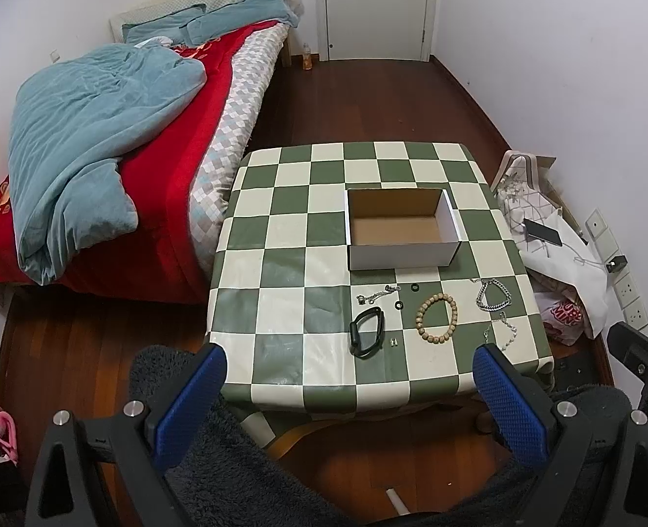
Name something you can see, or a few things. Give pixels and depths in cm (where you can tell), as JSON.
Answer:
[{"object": "black band", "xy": [366, 332]}, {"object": "box", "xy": [402, 255], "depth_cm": 46.6}]

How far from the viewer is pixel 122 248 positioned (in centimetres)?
62.7

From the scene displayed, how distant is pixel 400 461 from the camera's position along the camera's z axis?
2.195 ft

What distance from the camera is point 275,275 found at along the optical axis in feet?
1.660

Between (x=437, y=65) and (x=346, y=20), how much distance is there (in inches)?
32.67

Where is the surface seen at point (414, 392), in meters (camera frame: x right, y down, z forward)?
(0.126, 0.185, 0.387)

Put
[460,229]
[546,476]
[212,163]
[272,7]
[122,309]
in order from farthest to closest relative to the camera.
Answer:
[272,7]
[122,309]
[212,163]
[460,229]
[546,476]

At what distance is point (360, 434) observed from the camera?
723 millimetres

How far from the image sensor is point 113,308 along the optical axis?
989 mm

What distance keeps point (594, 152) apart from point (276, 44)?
157.5cm

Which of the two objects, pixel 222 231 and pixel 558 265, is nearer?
pixel 222 231

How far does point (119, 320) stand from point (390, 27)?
8.609 ft

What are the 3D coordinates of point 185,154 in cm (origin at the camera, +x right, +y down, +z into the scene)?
(-34.5, -26.5, 65.0)

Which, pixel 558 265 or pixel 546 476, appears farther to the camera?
pixel 558 265

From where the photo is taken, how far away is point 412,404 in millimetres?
397

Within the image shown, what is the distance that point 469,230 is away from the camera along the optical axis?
0.529m

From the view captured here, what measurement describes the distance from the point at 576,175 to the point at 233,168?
46.20 inches

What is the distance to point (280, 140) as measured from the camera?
1470 millimetres
